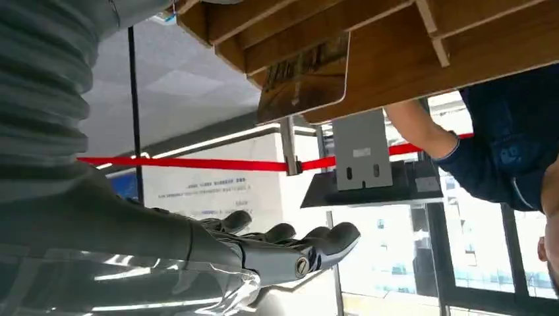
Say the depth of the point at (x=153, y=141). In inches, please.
about 192.7 inches
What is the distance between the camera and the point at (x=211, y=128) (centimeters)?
about 409.0 centimeters
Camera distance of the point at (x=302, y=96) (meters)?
about 0.145 meters
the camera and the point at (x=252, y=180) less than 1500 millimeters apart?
no
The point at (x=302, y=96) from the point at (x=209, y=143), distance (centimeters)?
about 409.3 centimeters
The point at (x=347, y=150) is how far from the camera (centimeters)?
about 111.8 centimeters
